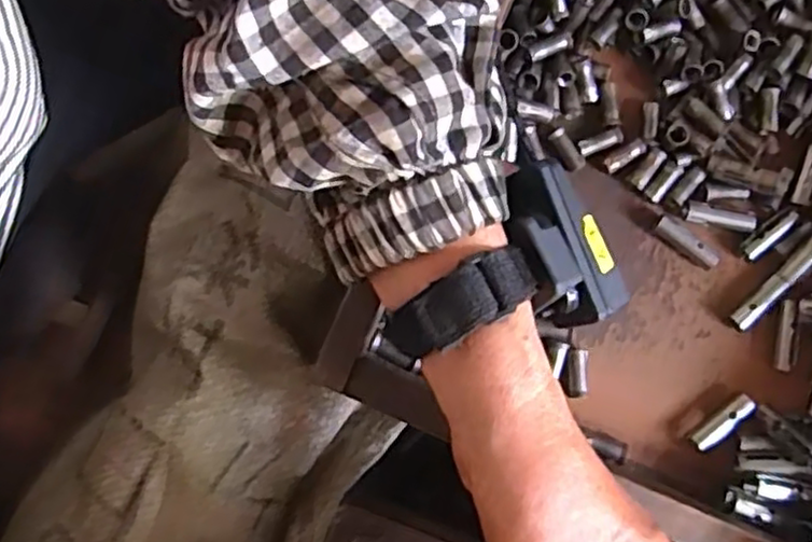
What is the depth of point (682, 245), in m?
0.394
